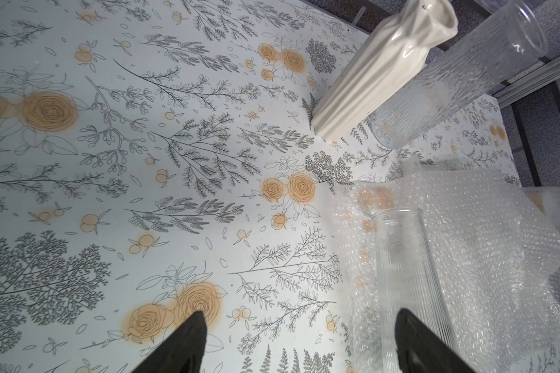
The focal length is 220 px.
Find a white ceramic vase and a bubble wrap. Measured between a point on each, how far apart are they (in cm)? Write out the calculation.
White ceramic vase: pixel (389, 59), depth ≈ 20.5 cm
Bubble wrap: pixel (505, 264), depth ≈ 38.2 cm
Offset across the image ≈ 36.0 cm
Depth offset = 38.2 - 20.5 = 17.7 cm
Total distance = sqrt(offset across the image^2 + depth offset^2) = sqrt(36.0^2 + 17.7^2) = 40.1 cm
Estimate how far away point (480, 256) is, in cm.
36.0
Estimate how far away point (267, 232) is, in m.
0.26
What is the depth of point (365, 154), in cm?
36.2
